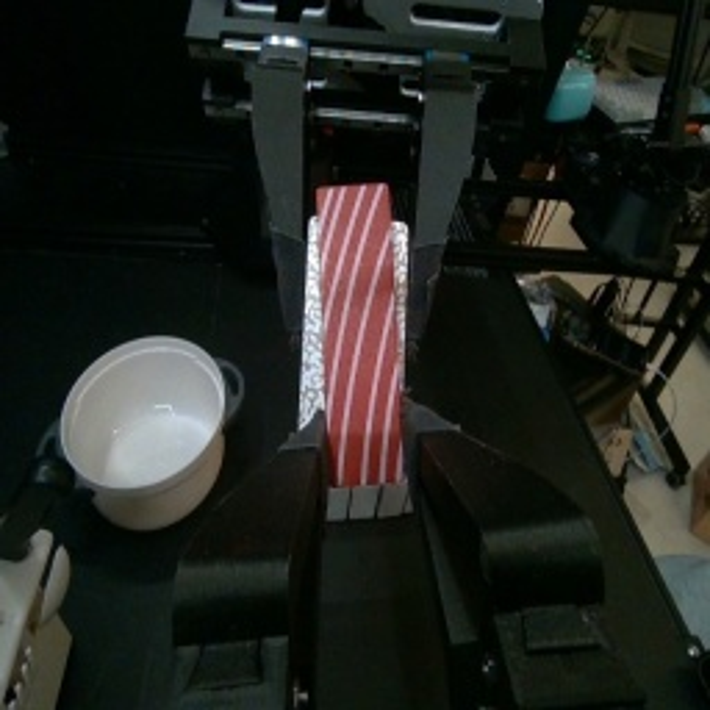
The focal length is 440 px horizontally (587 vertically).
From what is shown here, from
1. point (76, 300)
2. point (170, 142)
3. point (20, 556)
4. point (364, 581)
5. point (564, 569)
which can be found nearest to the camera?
point (564, 569)

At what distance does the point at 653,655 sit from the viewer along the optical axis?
32.6cm

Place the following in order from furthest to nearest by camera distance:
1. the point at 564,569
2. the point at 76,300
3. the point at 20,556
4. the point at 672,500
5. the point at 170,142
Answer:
the point at 672,500
the point at 170,142
the point at 76,300
the point at 20,556
the point at 564,569

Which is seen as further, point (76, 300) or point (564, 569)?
point (76, 300)

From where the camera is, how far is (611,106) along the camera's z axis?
0.721 metres

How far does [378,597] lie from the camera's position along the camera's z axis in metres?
0.324

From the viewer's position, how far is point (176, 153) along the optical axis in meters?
0.610

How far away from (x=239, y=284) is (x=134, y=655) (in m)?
0.308

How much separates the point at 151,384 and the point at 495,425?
0.322 m

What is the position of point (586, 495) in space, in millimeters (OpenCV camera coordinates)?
(214, 96, 402)

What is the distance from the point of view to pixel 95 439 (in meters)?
0.337

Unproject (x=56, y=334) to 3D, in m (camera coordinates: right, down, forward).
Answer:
(-0.297, -0.018, 0.427)

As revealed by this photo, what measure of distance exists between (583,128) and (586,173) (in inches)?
5.31

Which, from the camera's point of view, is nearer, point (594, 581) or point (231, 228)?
point (594, 581)

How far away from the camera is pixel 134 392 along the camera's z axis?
361 mm

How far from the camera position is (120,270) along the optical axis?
49.2 cm

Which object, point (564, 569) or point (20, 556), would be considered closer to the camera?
point (564, 569)

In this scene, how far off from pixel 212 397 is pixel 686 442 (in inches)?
68.38

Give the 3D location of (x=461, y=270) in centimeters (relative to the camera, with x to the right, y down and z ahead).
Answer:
(14.0, -8.8, 57.9)

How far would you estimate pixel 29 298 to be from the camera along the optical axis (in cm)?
44.9

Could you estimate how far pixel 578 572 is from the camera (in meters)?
0.073

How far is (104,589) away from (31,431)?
13.7 centimetres

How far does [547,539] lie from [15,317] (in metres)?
0.521
